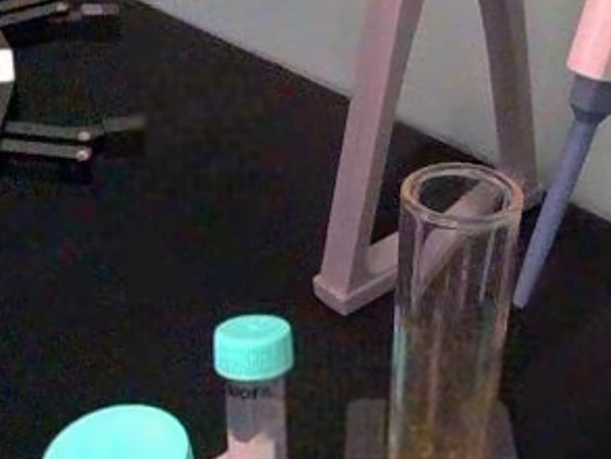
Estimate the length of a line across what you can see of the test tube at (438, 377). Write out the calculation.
True size ≈ 1.6 cm
Endpoints: (392, 375), (497, 381)
Apparent size = sqrt((497 - 392)^2 + (381 - 375)^2) = 105 px
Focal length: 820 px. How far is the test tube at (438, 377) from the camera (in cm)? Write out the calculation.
Distance from the camera = focal length * true size / apparent size = 820 * 1.6 / 105 = 12.5 cm
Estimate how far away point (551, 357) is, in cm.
39.6
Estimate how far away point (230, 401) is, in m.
0.226
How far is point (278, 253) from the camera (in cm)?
46.6
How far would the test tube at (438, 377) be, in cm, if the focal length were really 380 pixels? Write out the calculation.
Distance from the camera = focal length * true size / apparent size = 380 * 1.6 / 105 = 5.8 cm
